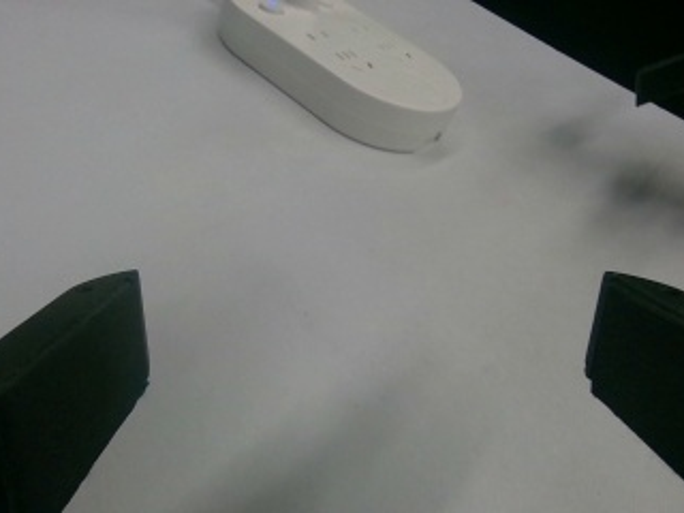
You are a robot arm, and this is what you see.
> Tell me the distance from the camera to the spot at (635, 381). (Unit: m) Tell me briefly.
Depth: 0.079 meters.
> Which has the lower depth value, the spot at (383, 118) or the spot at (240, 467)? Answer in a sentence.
The nearer one is the spot at (240, 467).
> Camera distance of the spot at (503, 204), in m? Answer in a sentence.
I'd say 0.283 meters.
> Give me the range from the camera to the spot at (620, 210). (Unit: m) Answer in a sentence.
It's roughly 0.323 meters from the lens.
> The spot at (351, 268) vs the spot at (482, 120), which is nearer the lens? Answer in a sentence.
The spot at (351, 268) is nearer.
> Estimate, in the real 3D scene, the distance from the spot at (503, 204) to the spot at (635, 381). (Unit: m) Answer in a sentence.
That's roughly 0.215 meters.
